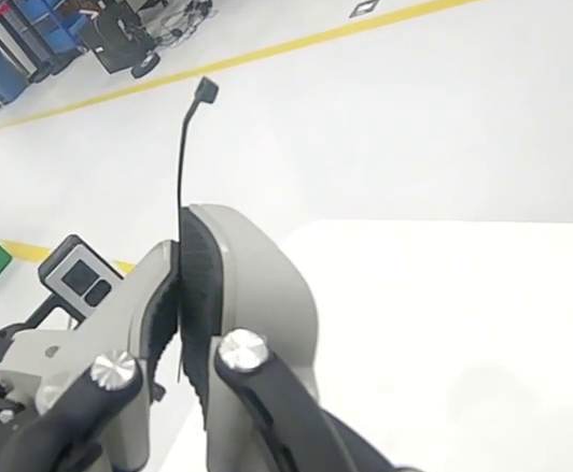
Question: How much distance lies between pixel (270, 419) and pixel (28, 80), point to point? Give it in meters. Format: JSON
Answer: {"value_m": 5.46}

Question: What's the depth of pixel (28, 80) in this frame? Give it in meters. Format: JSON
Answer: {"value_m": 4.53}

Question: Pixel (136, 125) nearer to the lens than pixel (520, 449)? Format: JSON
Answer: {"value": false}

Question: Pixel (393, 44): how much farther than pixel (275, 279)? Give it in meters. Format: JSON
Answer: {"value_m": 2.05}

Question: How much distance separates the camera from pixel (200, 54)? Give it in meters. Format: JSON
Answer: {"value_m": 3.11}

